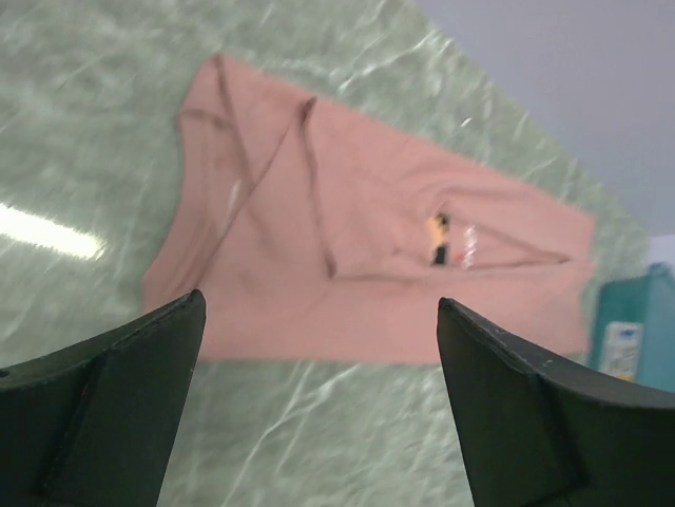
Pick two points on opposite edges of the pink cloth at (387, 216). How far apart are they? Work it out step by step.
Actual span ~ 25.7 cm
Endpoints: (326, 360), (421, 139)
Span in pixels = sqrt((421 - 326)**2 + (360 - 139)**2) = 241 px
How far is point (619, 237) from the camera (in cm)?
77.4
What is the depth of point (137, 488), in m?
0.10
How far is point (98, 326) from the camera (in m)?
0.28
